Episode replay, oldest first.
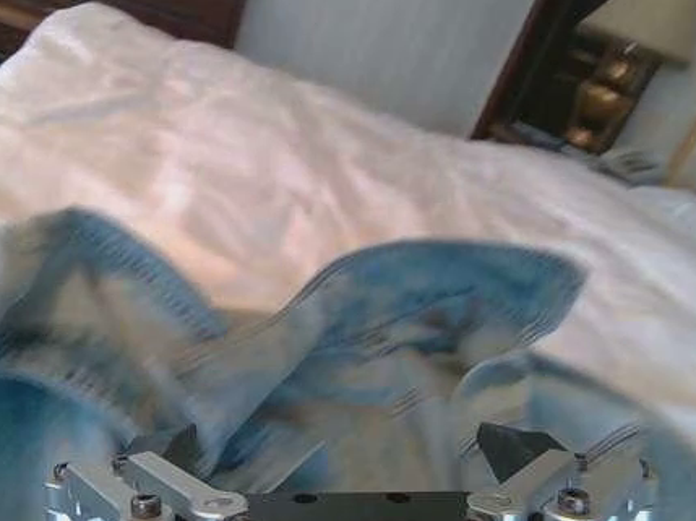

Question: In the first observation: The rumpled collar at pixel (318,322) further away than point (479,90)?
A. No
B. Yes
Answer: A

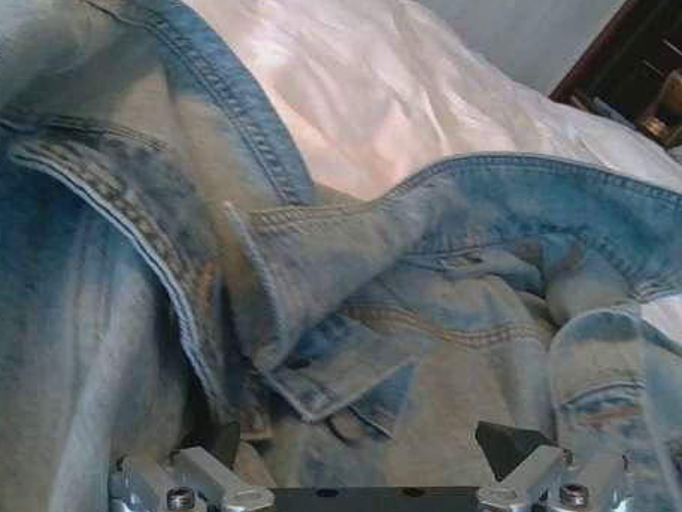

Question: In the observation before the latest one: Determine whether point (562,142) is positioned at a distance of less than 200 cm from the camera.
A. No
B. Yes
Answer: A

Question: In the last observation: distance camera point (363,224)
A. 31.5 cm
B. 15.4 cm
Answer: A

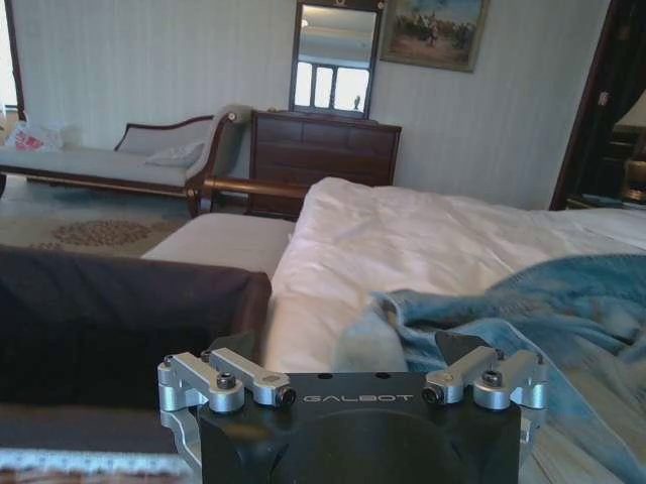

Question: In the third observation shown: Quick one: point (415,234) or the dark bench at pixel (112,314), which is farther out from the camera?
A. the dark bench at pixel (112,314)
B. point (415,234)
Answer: B

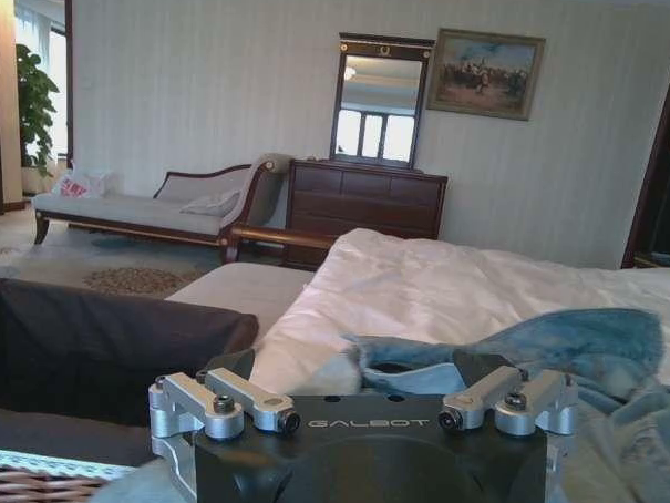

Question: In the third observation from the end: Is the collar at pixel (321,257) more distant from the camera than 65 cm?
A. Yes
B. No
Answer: B

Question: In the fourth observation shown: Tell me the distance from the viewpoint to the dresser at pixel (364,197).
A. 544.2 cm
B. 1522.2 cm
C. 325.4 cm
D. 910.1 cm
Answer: C

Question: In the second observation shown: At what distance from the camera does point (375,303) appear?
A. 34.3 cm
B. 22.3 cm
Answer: A

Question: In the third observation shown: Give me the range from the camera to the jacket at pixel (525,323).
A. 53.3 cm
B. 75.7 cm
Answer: A

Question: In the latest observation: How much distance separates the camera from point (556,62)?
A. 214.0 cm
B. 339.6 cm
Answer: B

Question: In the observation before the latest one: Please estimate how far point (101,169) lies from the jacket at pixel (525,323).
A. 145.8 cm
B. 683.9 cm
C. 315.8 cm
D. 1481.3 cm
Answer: C

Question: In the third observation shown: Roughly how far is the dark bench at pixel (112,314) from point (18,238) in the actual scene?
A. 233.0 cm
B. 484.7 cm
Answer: A

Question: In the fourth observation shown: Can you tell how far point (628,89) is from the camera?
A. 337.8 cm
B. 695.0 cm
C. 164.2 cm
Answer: A

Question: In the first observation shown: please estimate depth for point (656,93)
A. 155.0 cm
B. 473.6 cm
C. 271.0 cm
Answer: C

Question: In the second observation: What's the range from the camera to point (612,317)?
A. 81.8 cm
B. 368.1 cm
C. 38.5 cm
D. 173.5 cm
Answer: C

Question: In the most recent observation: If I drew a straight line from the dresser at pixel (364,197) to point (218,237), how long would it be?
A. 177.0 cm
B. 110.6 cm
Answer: B

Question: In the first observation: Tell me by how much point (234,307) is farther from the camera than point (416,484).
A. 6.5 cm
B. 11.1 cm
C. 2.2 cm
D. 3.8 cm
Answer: B

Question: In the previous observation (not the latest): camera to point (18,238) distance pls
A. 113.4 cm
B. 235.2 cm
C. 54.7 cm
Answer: B

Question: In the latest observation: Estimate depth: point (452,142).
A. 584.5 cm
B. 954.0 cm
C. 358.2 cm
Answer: C

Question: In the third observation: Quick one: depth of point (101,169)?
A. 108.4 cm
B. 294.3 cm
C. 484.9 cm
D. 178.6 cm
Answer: B

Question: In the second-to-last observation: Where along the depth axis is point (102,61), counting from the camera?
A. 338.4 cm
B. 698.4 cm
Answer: A

